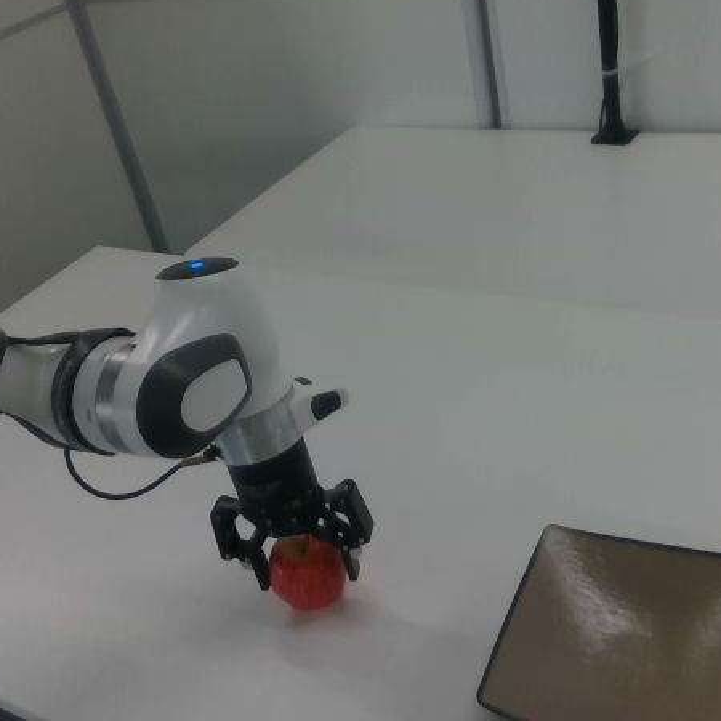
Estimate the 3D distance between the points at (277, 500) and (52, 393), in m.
0.220
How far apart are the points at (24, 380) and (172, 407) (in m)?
0.129
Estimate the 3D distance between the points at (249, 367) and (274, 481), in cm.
11.7
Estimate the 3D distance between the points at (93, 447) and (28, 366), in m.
0.084
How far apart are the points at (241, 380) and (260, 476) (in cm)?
11.7
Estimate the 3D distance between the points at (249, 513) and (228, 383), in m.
0.195
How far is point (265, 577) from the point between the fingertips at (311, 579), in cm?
4.6
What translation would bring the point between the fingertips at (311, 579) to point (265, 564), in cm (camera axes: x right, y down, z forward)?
-4.7, -1.4, 0.3
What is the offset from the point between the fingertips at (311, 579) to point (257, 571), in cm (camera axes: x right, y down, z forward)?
-5.2, -1.0, -1.0
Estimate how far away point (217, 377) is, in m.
0.766
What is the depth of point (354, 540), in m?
0.927
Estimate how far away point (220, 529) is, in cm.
93.5
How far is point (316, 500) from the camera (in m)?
0.907
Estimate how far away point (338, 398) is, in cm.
89.9
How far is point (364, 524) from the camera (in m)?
0.931
